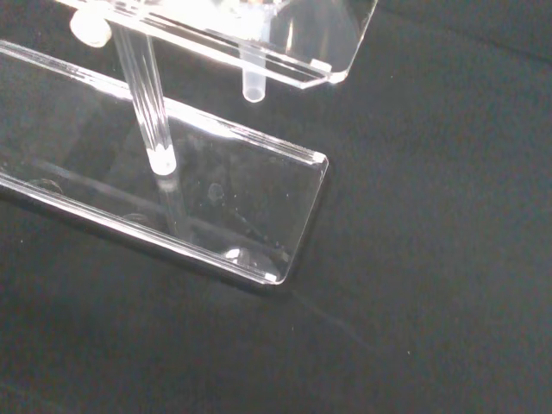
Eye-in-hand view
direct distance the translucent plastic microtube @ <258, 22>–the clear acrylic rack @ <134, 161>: 203 mm.
